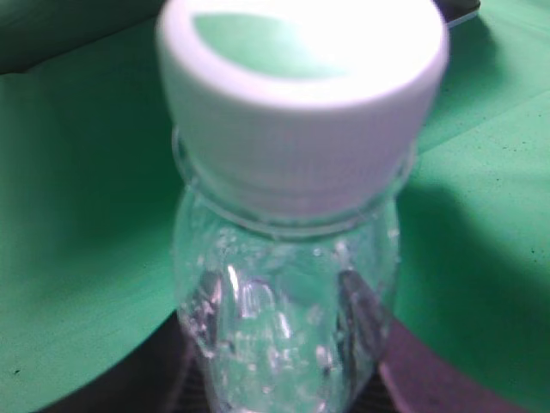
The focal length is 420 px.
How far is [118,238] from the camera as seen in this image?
426mm

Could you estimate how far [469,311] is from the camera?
0.358m

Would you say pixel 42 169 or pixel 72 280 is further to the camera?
pixel 42 169

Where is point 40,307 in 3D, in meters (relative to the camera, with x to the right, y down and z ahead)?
(-0.215, 0.105, 0.391)

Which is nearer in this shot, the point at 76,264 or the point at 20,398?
the point at 20,398

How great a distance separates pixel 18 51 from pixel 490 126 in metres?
0.592

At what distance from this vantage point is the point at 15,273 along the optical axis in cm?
41.2

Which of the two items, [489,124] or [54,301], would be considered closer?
[54,301]

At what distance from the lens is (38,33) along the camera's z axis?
0.559 m

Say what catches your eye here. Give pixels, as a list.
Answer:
- water bottle [288,259]

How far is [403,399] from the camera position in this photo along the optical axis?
2.47 inches

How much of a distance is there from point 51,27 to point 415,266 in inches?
21.16

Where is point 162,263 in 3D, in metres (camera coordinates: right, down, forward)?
(-0.108, 0.068, 0.407)

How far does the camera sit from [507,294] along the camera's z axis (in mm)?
363

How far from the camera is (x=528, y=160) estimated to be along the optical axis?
438 mm

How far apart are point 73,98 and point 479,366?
1.749 feet

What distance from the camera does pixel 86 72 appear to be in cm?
57.3

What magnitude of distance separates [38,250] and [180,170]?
160 millimetres
